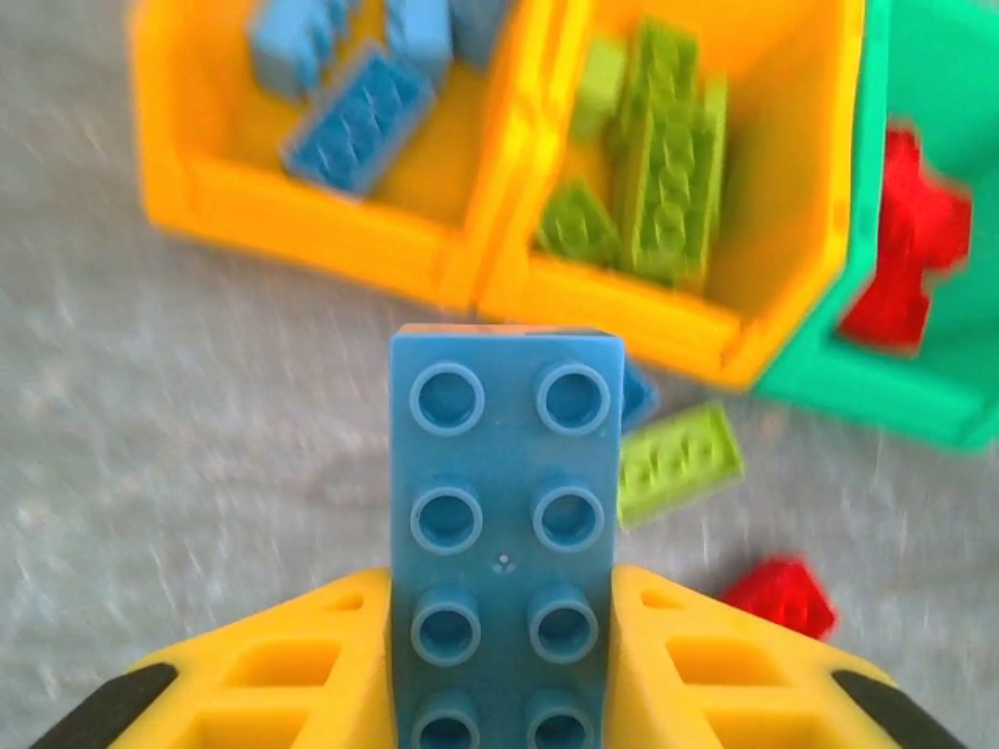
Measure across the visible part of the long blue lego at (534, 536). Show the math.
Physical span ~ 3.0 cm
Opposite edges: (391, 536), (614, 536)
Apparent span = 614 - 391 = 223 px
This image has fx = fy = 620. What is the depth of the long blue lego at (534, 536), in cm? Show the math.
Depth = focal length * physical span / apparent span = 620 * 3.0 / 223 = 8.3 cm
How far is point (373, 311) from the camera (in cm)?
25.7
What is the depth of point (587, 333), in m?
0.09
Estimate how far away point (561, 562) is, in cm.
8.4
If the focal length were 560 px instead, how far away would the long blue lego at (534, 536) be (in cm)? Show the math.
Depth = focal length * physical span / apparent span = 560 * 3.0 / 223 = 7.5 cm
